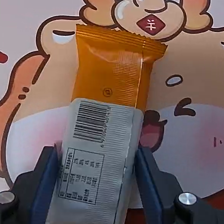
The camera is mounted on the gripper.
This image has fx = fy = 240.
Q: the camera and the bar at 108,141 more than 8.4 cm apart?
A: Yes.
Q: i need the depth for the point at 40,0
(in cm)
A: The camera is 14.2 cm from the point at 40,0.
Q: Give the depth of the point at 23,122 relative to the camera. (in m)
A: Roughly 0.124 m.
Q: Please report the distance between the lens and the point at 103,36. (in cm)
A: The camera is 11.8 cm from the point at 103,36.
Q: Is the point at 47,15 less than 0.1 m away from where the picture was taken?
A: No.
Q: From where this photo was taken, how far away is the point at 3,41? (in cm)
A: Depth: 13.3 cm.
